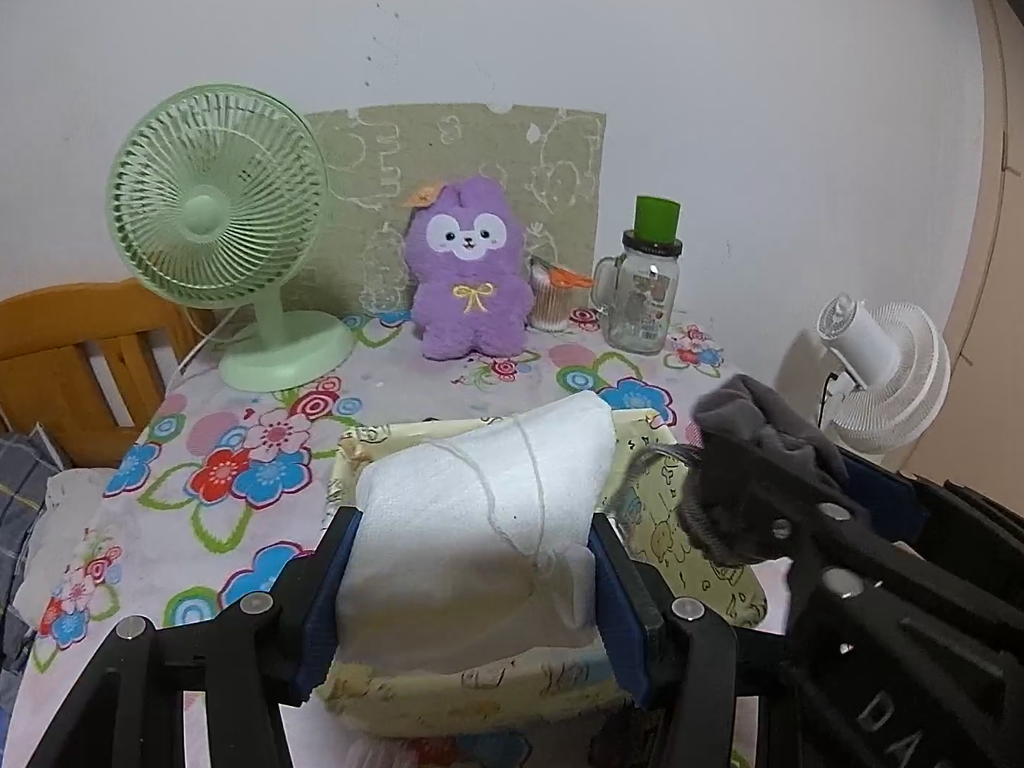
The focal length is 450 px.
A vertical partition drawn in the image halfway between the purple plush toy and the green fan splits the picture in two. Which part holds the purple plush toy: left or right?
Right

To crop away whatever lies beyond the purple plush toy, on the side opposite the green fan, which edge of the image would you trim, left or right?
Right

